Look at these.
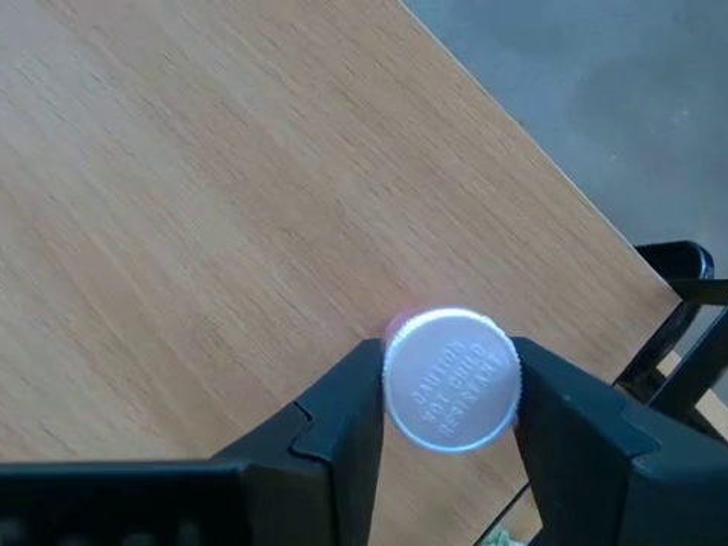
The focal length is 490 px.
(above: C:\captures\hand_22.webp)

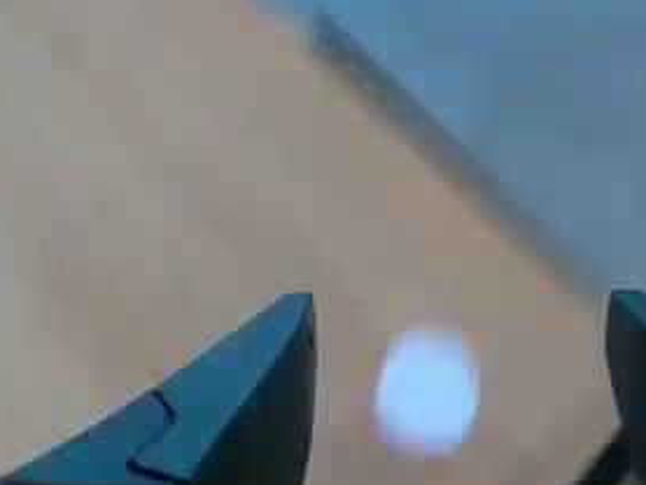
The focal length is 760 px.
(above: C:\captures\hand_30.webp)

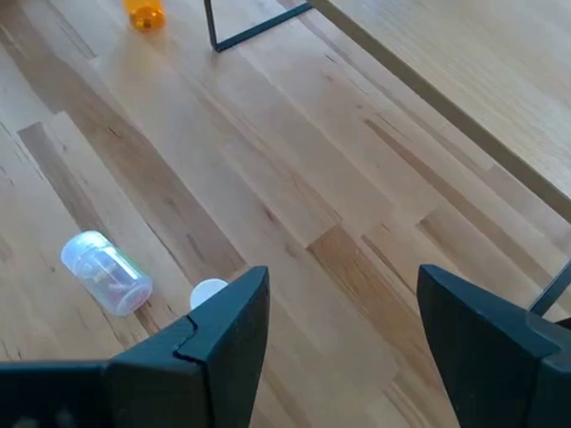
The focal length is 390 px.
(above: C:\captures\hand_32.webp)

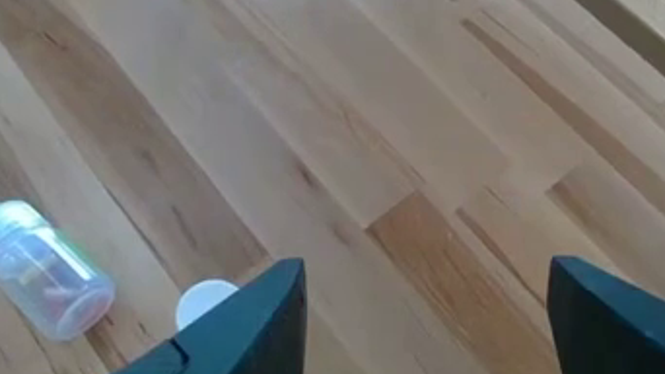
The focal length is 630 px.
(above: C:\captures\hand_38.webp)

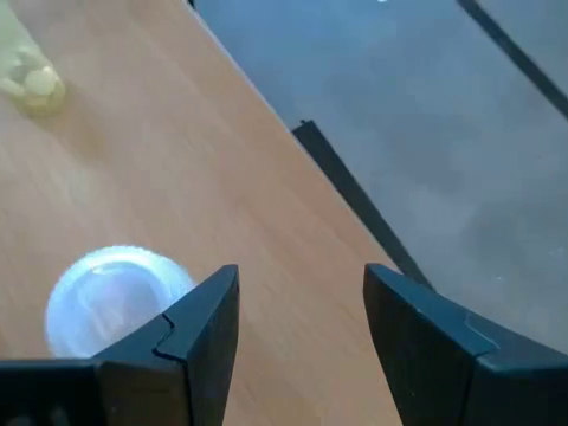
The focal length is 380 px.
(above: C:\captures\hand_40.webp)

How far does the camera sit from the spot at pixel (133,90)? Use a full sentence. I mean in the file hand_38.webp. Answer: The image puts the spot at pixel (133,90) at a depth of 35.2 centimetres.
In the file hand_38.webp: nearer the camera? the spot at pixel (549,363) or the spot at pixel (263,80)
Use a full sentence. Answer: Weighing the spot at pixel (549,363) against the spot at pixel (263,80) for camera distance, the nearer is the spot at pixel (549,363).
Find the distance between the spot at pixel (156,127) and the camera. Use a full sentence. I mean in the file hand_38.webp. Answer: Looking through the camera, the spot at pixel (156,127) is about 34.3 centimetres away.
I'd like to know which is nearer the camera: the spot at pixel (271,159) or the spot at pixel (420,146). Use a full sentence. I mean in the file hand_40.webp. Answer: In the comparison between the spot at pixel (271,159) and the spot at pixel (420,146), the closer to the camera is the spot at pixel (271,159).
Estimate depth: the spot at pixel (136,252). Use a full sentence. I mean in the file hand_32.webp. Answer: The camera sees the spot at pixel (136,252) at a depth of 31.4 centimetres.
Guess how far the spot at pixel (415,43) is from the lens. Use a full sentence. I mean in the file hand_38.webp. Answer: From the look of it, the spot at pixel (415,43) is 37.4 centimetres from the camera.
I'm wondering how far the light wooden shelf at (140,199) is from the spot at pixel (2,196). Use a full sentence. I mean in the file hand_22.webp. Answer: The light wooden shelf at (140,199) lies at a distance from the spot at pixel (2,196) of about 3.7 centimetres.
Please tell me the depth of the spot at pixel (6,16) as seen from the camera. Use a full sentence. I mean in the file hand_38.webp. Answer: The distance from the camera to the spot at pixel (6,16) is 37.1 centimetres.
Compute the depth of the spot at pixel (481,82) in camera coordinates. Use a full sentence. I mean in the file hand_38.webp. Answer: The range from the camera to the spot at pixel (481,82) is 36.3 centimetres.
